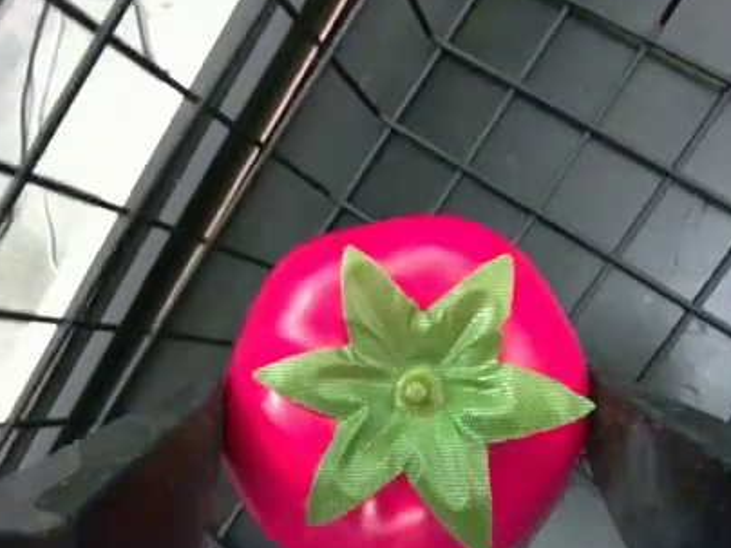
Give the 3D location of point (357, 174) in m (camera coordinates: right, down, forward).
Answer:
(-0.003, -0.031, 0.183)

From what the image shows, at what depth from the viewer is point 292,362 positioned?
3.58 inches

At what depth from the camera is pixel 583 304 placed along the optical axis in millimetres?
169

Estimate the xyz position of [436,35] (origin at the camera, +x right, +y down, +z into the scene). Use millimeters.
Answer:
(22, -73, 183)

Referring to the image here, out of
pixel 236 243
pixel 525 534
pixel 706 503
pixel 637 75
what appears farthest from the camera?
pixel 236 243

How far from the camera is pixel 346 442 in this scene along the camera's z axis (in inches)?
3.40

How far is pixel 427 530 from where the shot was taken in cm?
9.0

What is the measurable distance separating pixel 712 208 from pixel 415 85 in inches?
3.61

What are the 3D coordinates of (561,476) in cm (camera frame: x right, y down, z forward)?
(3.2, 3.4, 9.6)

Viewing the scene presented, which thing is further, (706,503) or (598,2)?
(598,2)

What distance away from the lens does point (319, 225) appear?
7.35 inches

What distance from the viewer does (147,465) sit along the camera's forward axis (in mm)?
72

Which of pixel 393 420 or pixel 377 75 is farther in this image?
pixel 377 75

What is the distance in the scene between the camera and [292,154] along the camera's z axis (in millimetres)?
189

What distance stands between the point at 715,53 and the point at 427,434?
0.147m

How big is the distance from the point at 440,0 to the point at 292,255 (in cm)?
11.5

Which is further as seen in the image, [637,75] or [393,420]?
[637,75]

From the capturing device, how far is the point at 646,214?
0.167 meters

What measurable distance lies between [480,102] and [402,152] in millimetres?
28

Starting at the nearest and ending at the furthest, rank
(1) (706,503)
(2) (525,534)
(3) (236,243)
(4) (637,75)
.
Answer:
1. (1) (706,503)
2. (2) (525,534)
3. (4) (637,75)
4. (3) (236,243)

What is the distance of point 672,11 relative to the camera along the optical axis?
0.546 feet
